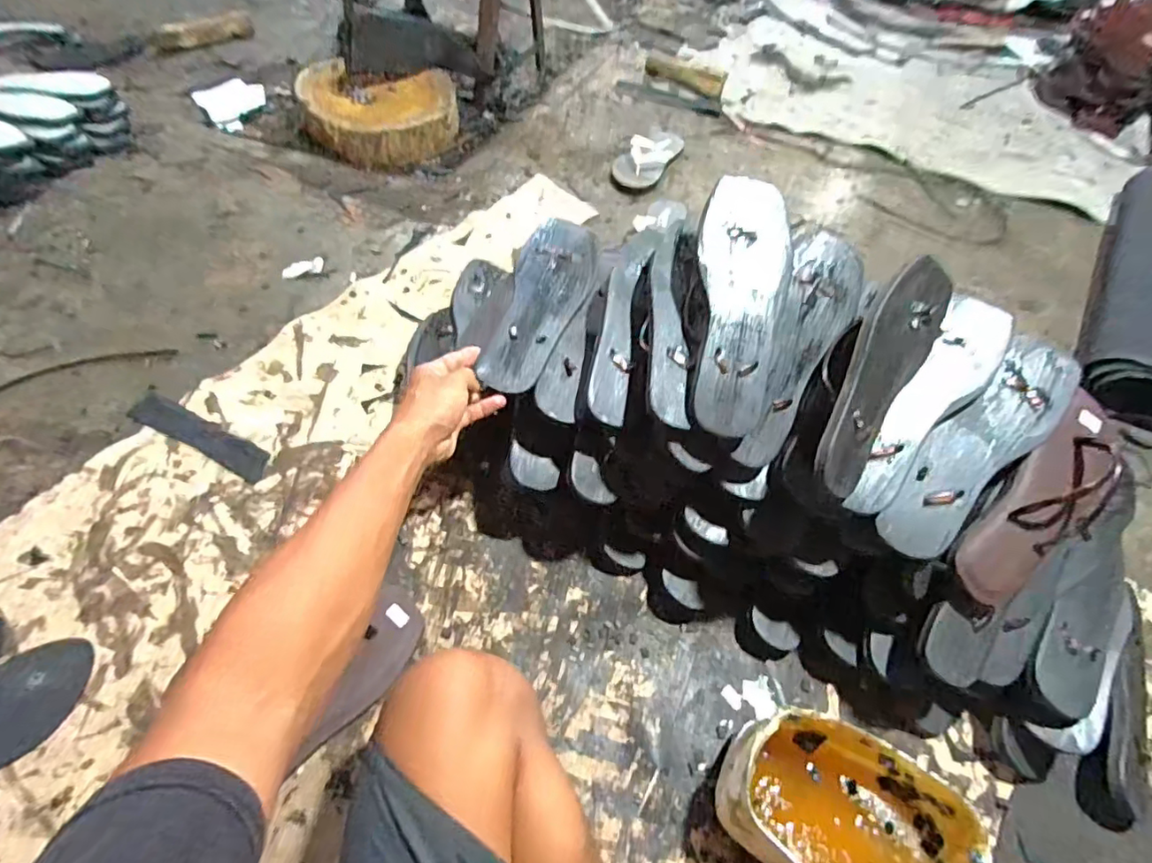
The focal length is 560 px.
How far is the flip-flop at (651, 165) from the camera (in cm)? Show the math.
Edges: (667, 131), (622, 189)
Actual size ~ 16.0 cm
Size in the image = sqrt((667 - 622)**2 + (189 - 131)**2) = 73 px
Distance = focal length * actual size / size in the image = 560 * 16.0 / 73 = 122.7 cm
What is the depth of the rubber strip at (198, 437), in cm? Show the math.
Edges: (136, 401), (265, 471)
Actual size ~ 19.6 cm
Size in the image = sqrt((265 - 136)**2 + (471 - 401)**2) = 147 px
Distance = focal length * actual size / size in the image = 560 * 19.6 / 147 = 74.7 cm
